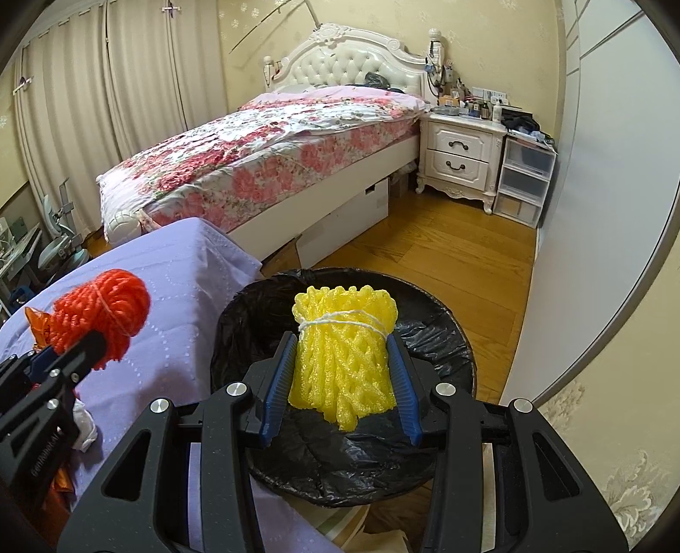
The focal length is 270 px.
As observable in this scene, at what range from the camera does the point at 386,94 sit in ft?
4.301

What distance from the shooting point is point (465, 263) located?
115.8cm

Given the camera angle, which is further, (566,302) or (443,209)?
(443,209)

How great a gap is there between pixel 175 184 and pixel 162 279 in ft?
1.494

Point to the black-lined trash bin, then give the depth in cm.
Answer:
(445, 340), 26.4 cm

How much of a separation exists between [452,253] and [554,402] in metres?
1.006

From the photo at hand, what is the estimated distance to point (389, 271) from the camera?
45.74 inches

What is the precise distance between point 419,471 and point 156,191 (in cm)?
75.4

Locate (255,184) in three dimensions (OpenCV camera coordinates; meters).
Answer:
(-0.258, -0.282, 0.751)

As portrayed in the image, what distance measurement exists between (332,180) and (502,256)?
0.918m

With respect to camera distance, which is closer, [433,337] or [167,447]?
[167,447]

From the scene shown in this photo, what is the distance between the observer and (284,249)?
1002 mm

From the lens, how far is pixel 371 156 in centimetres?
116.7

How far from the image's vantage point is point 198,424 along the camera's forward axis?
0.207 ft

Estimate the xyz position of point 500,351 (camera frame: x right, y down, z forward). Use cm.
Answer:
(57.4, 27.0, 80.2)

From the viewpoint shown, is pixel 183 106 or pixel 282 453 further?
pixel 183 106

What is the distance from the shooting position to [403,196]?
1670mm

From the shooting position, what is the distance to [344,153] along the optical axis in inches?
39.86
